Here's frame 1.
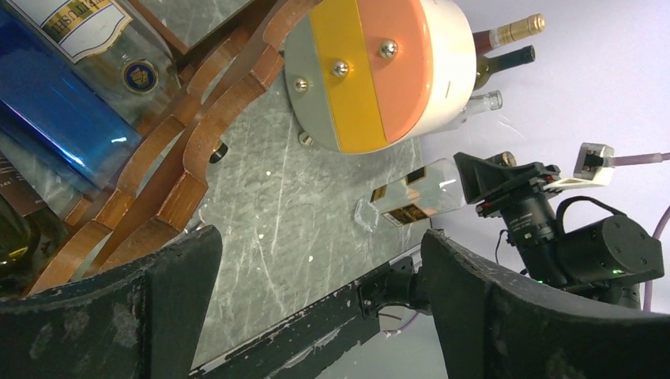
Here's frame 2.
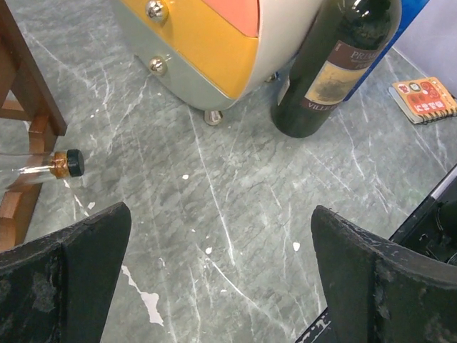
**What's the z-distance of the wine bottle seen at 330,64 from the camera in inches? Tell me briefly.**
Approximately 12.4 inches.

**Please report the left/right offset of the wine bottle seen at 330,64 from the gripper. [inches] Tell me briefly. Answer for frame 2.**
Roughly 4.1 inches right.

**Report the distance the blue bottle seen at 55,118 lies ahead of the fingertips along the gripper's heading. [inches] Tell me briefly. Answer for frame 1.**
About 5.3 inches along the axis.

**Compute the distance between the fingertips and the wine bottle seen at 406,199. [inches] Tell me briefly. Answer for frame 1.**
Close to 16.1 inches.

